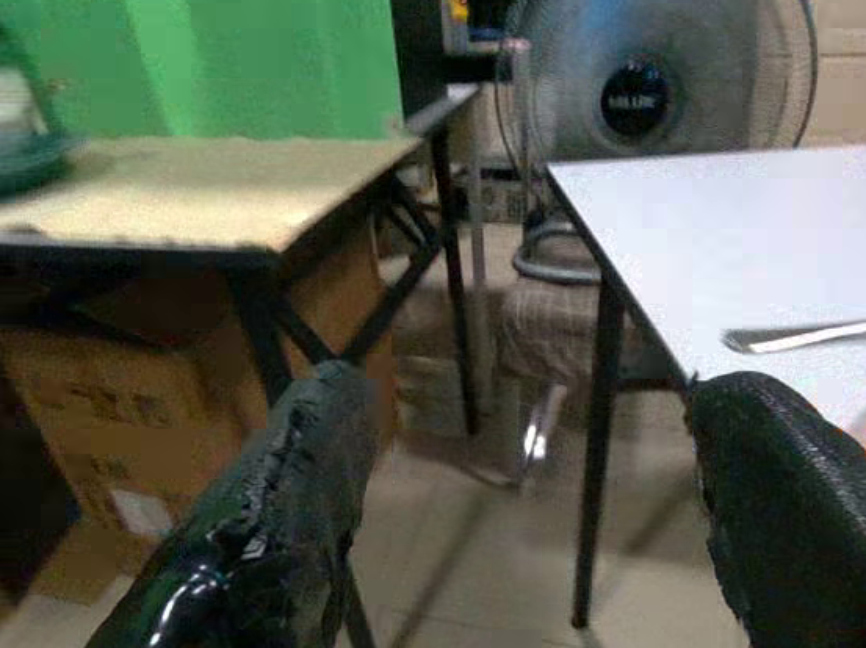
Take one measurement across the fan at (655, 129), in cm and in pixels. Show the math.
Physical size ≈ 43.8 cm
Edge pixels: (501, 129), (804, 129)
Apparent size = 804 − 501 = 303 px
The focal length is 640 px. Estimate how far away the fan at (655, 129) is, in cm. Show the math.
Depth = focal length × physical size ÷ apparent size = 640 × 43.8 ÷ 303 = 92.5 cm
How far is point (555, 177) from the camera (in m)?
0.599
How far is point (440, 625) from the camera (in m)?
0.918
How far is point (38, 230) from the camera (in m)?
0.534
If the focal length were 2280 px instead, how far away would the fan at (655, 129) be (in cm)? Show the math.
Depth = focal length × physical size ÷ apparent size = 2280 × 43.8 ÷ 303 = 329.6 cm
